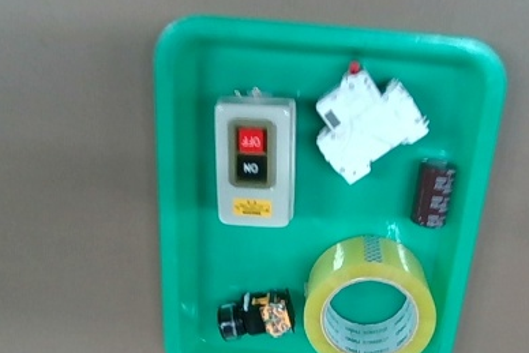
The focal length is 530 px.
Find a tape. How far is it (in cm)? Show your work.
Location: (368, 348)
Endpoints: (306, 304), (434, 304)
Apparent size = 434 - 306 = 128 px
Real size: about 10.5 cm
Distance = focal length * real size / apparent size = 530 * 10.5 / 128 = 43.5 cm
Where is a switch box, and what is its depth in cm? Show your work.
Location: (254, 126)
Endpoints: (254, 97), (254, 225)
Apparent size = 225 - 97 = 128 px
Real size: about 9.8 cm
Distance = focal length * real size / apparent size = 530 * 9.8 / 128 = 40.6 cm
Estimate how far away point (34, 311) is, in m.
0.525
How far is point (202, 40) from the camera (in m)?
0.401
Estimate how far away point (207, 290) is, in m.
0.501
